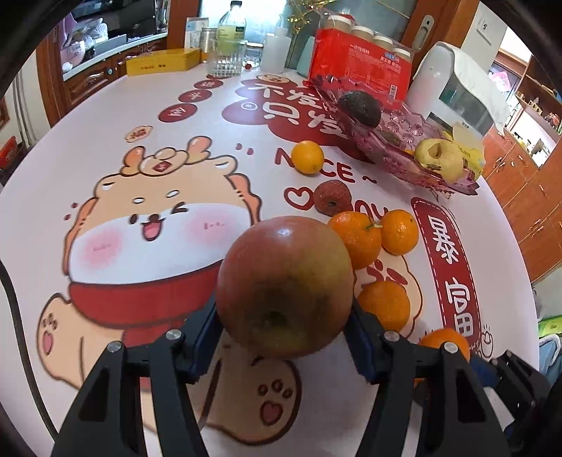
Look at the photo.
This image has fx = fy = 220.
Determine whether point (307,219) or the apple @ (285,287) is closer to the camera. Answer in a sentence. Checking point (307,219) against the apple @ (285,287), the one with less depth is the apple @ (285,287).
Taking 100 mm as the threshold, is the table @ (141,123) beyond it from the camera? Yes
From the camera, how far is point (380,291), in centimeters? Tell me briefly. From the lens, point (380,291) is about 12 cm away.
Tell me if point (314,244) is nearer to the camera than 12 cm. Yes
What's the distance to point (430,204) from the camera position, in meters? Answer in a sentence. The estimated depth of point (430,204) from the camera is 0.25 m.
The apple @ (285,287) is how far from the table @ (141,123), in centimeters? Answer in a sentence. In the real scene, the table @ (141,123) and the apple @ (285,287) are separated by 29 cm, point to point.
